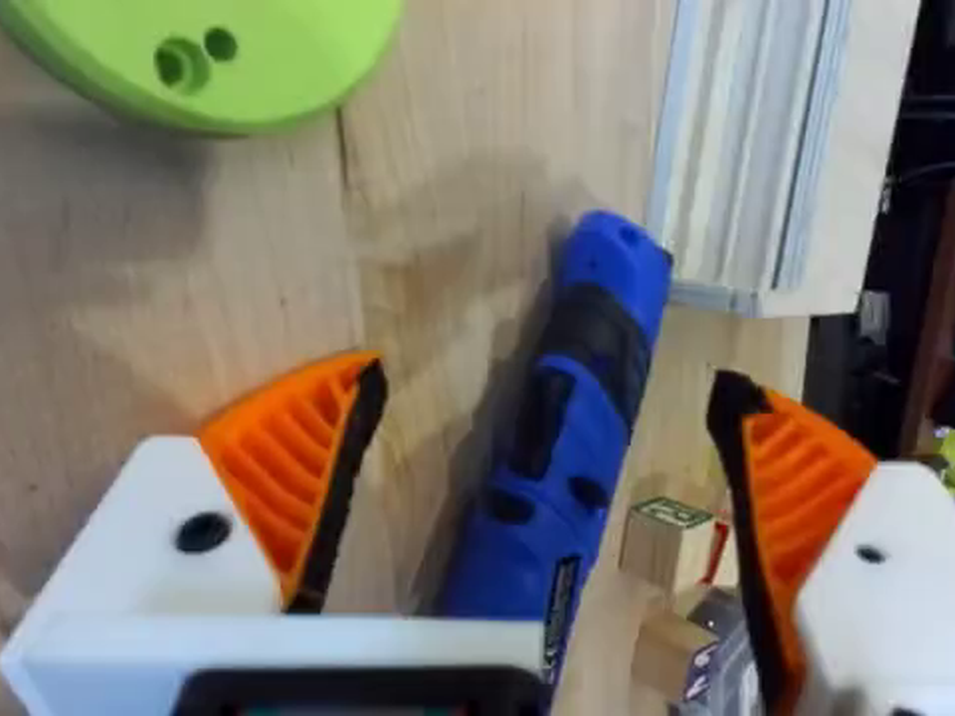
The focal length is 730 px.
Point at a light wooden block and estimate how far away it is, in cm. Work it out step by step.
Pixel: (667, 543)
Edges: (625, 530), (709, 559)
Apparent span = sqrt((709 - 625)^2 + (559 - 530)^2) = 89 px
Real span: about 4.0 cm
Depth = focal length * real span / apparent span = 730 * 4.0 / 89 = 32.8 cm
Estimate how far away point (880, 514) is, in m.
0.159
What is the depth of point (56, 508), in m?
0.153
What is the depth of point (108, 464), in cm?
15.9
